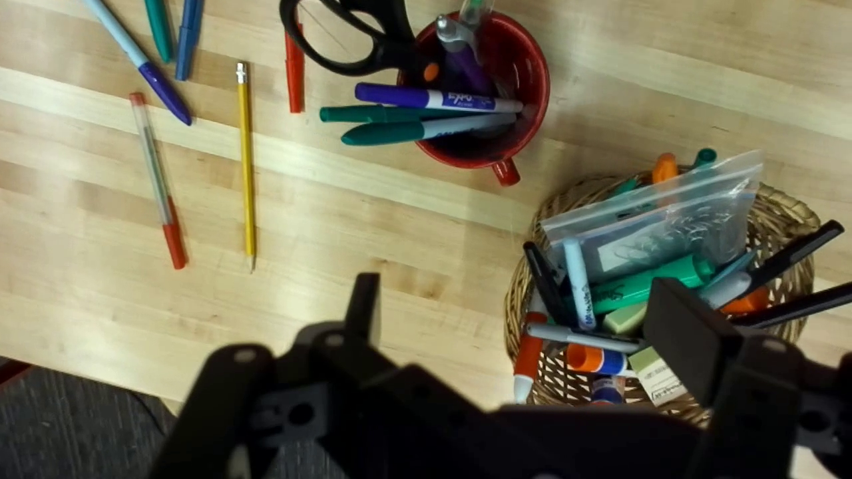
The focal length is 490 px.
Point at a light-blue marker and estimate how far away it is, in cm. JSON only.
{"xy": [577, 282], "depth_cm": 26.7}
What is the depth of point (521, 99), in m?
0.345
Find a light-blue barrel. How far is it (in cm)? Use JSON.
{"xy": [452, 126], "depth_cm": 30.5}
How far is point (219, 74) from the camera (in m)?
0.377
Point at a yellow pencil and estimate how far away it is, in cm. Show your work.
Location: (247, 173)
Opposite edges: (242, 61), (252, 270)
Size in the image = √((252 − 242)² + (270 − 61)²) = 209 px
Physical size ≈ 17.3 cm
Distance = focal length × physical size / size in the image = 490 × 17.3 / 209 = 40.6 cm
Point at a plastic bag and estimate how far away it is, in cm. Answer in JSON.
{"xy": [666, 225], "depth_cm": 26.3}
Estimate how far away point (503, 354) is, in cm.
43.8
